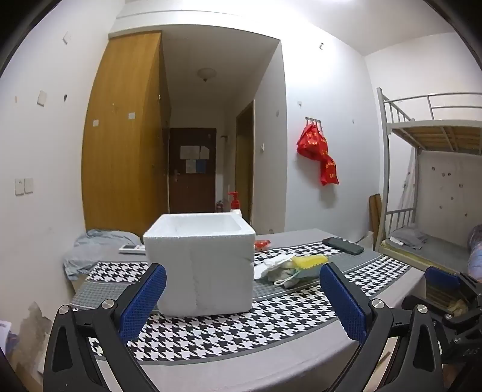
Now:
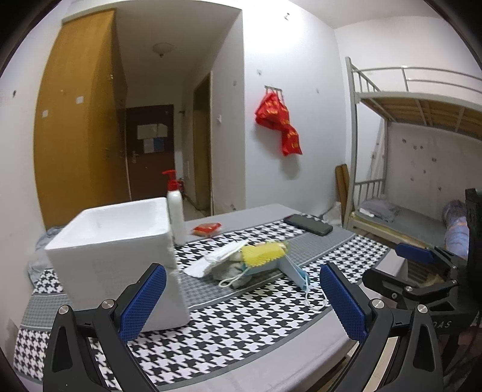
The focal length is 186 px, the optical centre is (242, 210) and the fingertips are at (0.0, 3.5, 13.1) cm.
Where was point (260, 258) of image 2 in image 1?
[309, 262]
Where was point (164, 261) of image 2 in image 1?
[248, 255]
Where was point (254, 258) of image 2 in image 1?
[305, 262]
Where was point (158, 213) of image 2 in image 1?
[239, 222]
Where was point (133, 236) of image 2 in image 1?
[227, 236]
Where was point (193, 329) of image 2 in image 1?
[254, 314]
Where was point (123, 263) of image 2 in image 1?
[215, 254]
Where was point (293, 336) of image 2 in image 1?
[331, 321]
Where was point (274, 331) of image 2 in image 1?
[317, 318]
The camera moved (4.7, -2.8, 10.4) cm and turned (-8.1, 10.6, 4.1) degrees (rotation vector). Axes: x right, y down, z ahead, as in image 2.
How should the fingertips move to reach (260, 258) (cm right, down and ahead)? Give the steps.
Same point in image 1: (309, 262)
Lens distortion: too large to triangulate
Estimated depth ≈ 29.7 cm
Right of the camera ≈ 2.9 cm
Down from the camera ≈ 8.0 cm
From the fingertips = (right, down, depth) − fingertips = (2.9, 8.0, 29.7) − (0.0, 3.5, 13.1) = (2.9, 4.5, 16.6) cm
Between the fingers? no
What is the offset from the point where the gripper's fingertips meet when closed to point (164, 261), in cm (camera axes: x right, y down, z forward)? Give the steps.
Same point in image 1: (248, 255)
Lens distortion: too large to triangulate
Estimated depth ≈ 19.5 cm
Right of the camera ≈ -9.0 cm
Down from the camera ≈ 5.9 cm
From the fingertips = (right, down, depth) − fingertips = (-9.0, 5.9, 19.5) − (0.0, 3.5, 13.1) = (-9.0, 2.4, 6.4) cm
Between the fingers? no
